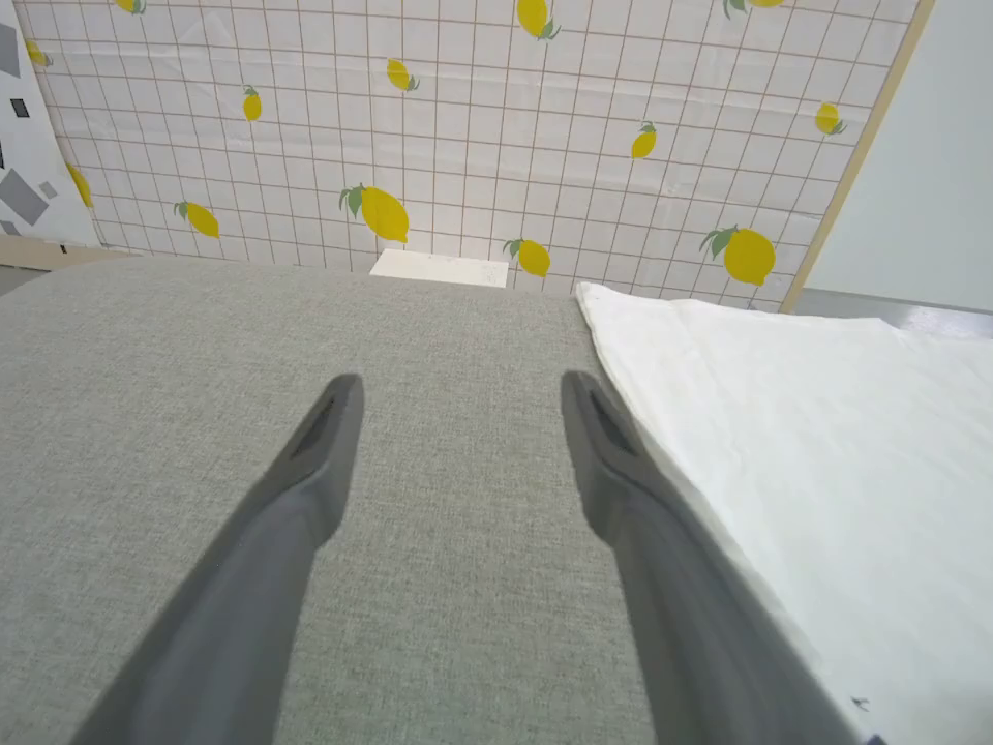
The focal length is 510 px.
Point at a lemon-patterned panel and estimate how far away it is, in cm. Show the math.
Location: (454, 133)
Endpoints: (63, 155), (866, 155)
Size in pixels = 866 - 63 = 803 px
True size ≈ 129.5 cm
Distance = focal length * true size / size in pixels = 510 * 129.5 / 803 = 82.2 cm
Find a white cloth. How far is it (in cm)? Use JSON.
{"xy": [868, 467], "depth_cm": 22.6}
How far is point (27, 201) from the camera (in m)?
0.956
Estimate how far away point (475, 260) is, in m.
0.887
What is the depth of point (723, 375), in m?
0.283
